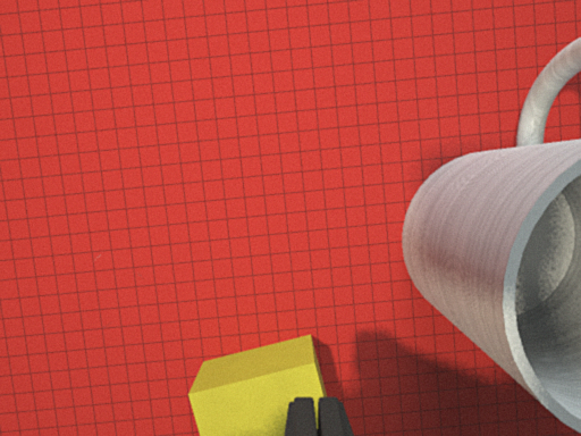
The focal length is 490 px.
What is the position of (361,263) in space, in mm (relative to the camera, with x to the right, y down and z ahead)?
(34, 22, 231)

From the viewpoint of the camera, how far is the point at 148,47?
222 mm

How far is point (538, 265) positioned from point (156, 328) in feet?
0.599

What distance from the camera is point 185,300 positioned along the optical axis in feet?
0.763

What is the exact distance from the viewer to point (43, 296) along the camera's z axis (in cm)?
23.2

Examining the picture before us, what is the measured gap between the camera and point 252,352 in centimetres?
23.0

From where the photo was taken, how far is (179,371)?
0.773ft

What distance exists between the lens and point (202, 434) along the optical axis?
20.1 centimetres

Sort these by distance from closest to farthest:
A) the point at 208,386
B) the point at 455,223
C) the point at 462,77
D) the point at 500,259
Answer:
the point at 500,259 < the point at 455,223 < the point at 208,386 < the point at 462,77

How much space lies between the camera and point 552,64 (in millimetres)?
180

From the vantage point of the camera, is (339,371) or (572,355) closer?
(572,355)

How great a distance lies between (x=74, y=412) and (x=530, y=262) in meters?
0.229

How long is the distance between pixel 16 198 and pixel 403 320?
19.1 cm

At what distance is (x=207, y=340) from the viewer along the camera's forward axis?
23.4 cm

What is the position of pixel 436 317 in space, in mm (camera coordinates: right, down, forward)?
(70, 47, 234)

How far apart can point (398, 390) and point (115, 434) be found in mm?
140

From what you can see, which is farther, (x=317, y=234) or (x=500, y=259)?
(x=317, y=234)
